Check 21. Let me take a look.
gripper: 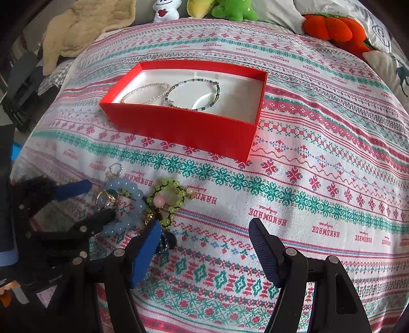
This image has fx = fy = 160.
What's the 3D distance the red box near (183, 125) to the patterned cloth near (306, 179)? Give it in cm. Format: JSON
{"result_cm": 14}
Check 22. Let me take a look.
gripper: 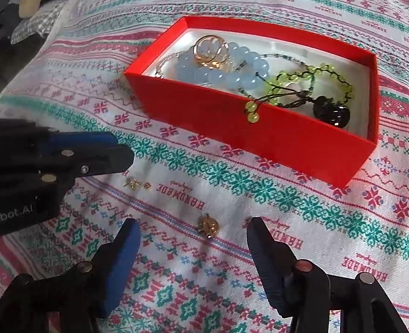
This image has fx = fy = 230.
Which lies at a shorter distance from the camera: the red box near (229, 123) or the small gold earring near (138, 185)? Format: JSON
{"result": "red box"}
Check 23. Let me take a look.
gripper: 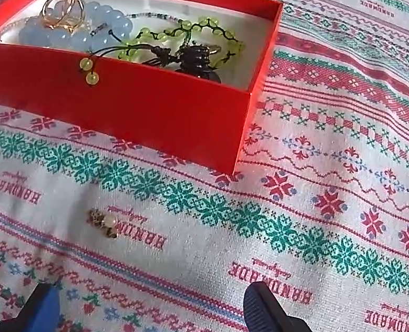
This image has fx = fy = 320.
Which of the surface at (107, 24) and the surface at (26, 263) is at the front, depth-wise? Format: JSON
{"result": "surface at (26, 263)"}
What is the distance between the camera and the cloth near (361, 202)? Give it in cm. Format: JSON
{"result_cm": 16}
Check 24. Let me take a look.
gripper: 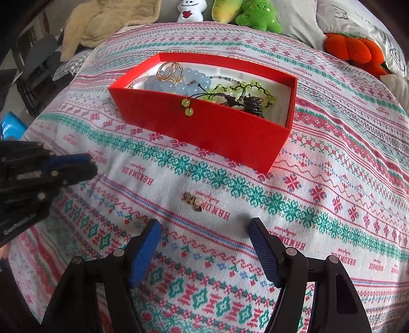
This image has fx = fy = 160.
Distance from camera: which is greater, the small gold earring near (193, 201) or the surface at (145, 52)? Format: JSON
{"result": "surface at (145, 52)"}
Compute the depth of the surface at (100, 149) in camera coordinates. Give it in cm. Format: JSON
{"result_cm": 16}
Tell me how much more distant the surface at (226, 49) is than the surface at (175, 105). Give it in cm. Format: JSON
{"result_cm": 13}
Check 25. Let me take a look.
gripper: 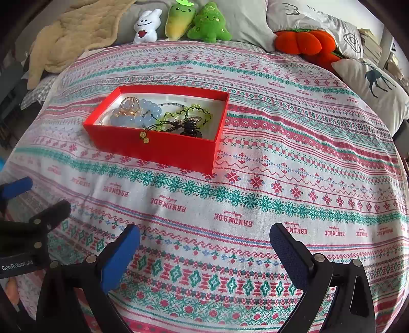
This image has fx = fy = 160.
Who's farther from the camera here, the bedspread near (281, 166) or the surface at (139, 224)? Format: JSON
{"result": "bedspread near (281, 166)"}
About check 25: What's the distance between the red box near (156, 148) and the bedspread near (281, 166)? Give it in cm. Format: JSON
{"result_cm": 16}
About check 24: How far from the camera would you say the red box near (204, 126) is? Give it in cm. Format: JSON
{"result_cm": 12}
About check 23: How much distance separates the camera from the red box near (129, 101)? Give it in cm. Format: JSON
{"result_cm": 15}
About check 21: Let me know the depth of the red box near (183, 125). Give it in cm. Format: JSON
{"result_cm": 14}
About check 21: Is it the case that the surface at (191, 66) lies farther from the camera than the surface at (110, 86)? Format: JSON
{"result": false}
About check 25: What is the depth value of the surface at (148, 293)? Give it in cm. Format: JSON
{"result_cm": 11}
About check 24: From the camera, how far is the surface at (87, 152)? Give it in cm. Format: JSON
{"result_cm": 16}
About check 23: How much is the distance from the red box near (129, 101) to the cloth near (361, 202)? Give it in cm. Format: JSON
{"result_cm": 13}
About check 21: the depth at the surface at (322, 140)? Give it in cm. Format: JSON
{"result_cm": 16}
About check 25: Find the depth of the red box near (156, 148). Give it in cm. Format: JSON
{"result_cm": 17}
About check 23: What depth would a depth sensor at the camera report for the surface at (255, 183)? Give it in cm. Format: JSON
{"result_cm": 16}
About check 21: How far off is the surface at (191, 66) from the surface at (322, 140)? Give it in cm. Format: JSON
{"result_cm": 19}
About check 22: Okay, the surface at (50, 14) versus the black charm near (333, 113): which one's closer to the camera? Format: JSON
{"result": "black charm near (333, 113)"}
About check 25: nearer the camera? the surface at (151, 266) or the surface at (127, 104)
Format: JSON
{"result": "surface at (151, 266)"}
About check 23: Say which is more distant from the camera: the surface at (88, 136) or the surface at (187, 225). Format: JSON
{"result": "surface at (88, 136)"}
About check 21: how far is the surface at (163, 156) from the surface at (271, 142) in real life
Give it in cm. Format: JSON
{"result_cm": 12}
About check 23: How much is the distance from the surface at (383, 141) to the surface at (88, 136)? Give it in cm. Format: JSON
{"result_cm": 18}
